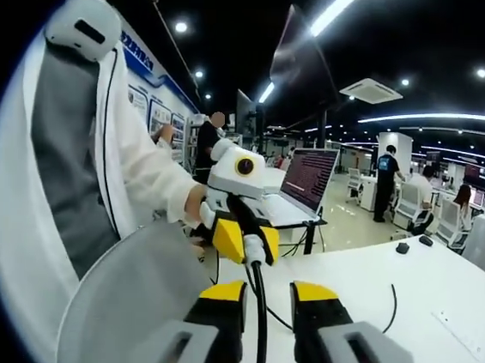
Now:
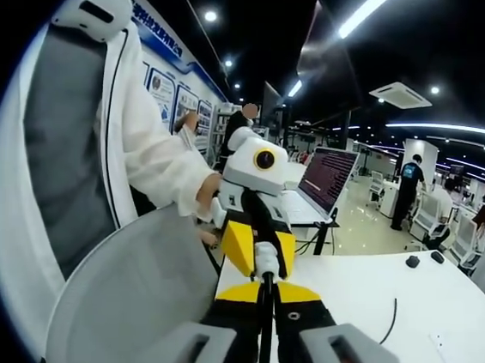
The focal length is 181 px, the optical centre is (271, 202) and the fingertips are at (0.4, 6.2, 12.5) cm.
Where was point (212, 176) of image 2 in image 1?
[197, 186]
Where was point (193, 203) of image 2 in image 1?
[181, 211]
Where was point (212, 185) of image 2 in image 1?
[198, 194]
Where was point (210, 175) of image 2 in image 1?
[195, 185]
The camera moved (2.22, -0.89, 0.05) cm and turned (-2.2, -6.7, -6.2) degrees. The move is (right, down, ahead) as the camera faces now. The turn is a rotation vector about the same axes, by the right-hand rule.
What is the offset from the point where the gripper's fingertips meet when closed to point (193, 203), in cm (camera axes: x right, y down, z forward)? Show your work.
Match in image 1: (181, 211)
Lens distortion: too large to triangulate
Estimated depth ≈ 29.5 cm
Right of the camera ≈ -13.6 cm
Down from the camera ≈ 0.2 cm
Offset = (right, down, depth) - fingertips = (-13.6, 0.2, 29.5) - (0.4, 6.2, 12.5) = (-14.0, -6.0, 17.0) cm
Would the fingertips close on that exact spot? no
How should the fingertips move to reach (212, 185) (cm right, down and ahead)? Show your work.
Match in image 1: (198, 194)
Lens distortion: too large to triangulate
Estimated depth ≈ 28.1 cm
Right of the camera ≈ -9.6 cm
Down from the camera ≈ -2.7 cm
Offset = (right, down, depth) - fingertips = (-9.6, -2.7, 28.1) - (0.4, 6.2, 12.5) = (-10.0, -8.9, 15.6) cm
Would the fingertips close on that exact spot? no
